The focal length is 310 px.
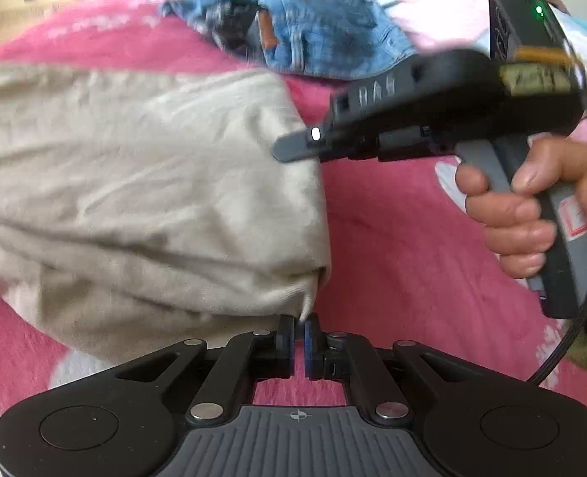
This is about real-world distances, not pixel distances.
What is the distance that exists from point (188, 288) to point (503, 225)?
0.490ft

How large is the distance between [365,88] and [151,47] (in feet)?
0.88

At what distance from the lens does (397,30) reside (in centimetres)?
31.5

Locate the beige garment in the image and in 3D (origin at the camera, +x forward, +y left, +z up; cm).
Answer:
(132, 189), at (13.9, 8.0, 2.4)

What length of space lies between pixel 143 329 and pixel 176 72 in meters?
0.23

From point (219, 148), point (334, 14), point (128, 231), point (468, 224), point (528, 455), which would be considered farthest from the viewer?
point (334, 14)

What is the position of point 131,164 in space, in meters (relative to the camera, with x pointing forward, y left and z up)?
(0.149, 0.087, 0.040)

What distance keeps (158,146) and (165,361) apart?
0.420ft

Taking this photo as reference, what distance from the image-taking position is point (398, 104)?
106 mm

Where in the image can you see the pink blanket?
(403,244)

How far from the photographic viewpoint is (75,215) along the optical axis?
0.12 m

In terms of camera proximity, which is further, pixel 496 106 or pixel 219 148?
pixel 219 148

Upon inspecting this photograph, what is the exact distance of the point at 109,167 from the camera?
0.473ft

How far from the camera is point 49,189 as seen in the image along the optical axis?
0.12m

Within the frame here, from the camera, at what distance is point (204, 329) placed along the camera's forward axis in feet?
0.42

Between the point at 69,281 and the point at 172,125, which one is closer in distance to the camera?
the point at 69,281

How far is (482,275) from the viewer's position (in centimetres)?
21.7

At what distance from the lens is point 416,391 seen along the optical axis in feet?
0.23

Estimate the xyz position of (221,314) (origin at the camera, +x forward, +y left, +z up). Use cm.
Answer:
(13.1, 3.2, -3.3)
